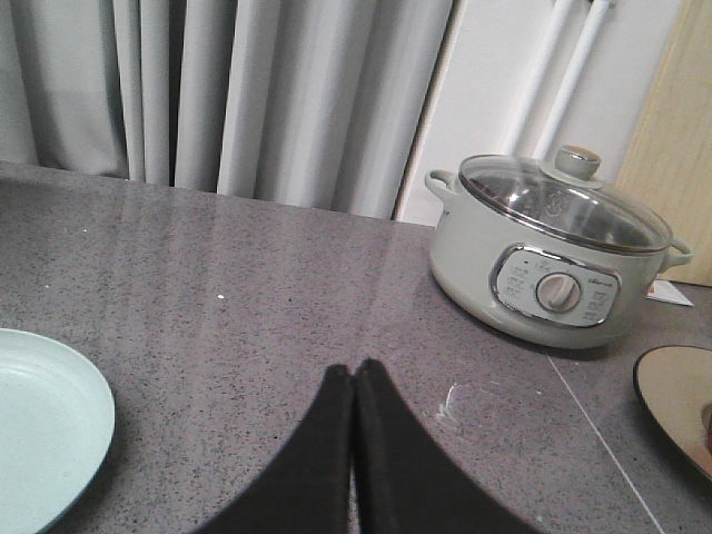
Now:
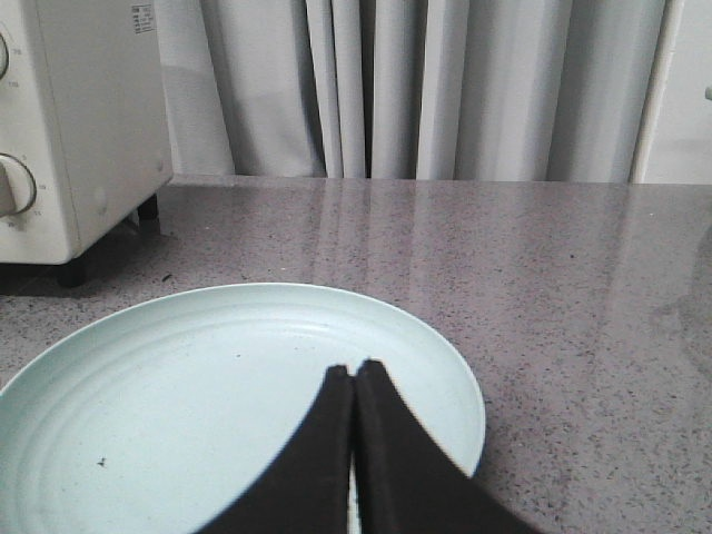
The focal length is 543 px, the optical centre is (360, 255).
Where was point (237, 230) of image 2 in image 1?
[8, 241]
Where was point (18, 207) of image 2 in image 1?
out of view
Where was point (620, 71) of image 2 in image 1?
[389, 129]
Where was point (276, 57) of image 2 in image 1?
[83, 59]
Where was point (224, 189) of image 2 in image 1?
[14, 183]
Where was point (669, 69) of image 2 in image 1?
[425, 135]
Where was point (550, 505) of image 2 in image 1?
[138, 519]
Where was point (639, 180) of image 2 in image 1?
[398, 216]
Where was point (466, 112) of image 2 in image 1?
[265, 137]
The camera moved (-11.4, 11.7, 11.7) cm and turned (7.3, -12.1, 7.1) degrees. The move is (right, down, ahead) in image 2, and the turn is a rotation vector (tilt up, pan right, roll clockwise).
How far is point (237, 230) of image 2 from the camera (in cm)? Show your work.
In image 1: (8, 241)
Lens distortion: small
Corrected for the turn = (8, 241) rotated by (-7.3, 12.1, -7.1) degrees = (156, 341)
Disparity in y = 341 − 230 = 111 px
Pixels from centre = 341 − 255 = 86 px
Depth = (focal length × move down − pixels from centre × move ahead) / disparity = (543 × 11.7 − 86 × 11.7) / 111 = (6353.1 − 1006.2) / 111 = 5346.9 / 111 = 48.2 cm
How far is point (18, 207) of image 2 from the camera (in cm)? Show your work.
In image 1: out of view, so can't triangulate
Depth ≈ 32.3 cm
